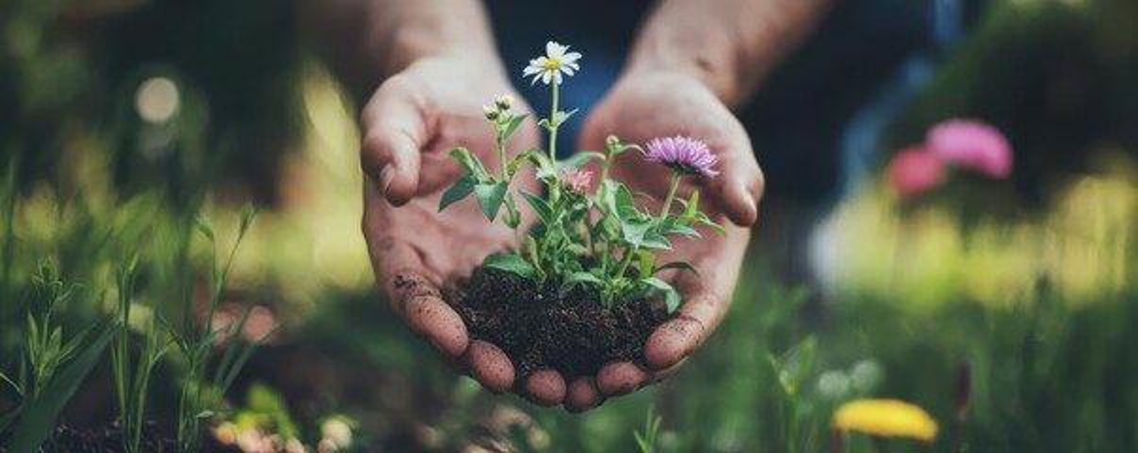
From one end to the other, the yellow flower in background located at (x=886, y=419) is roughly 5 cm.
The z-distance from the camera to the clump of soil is 74 cm.
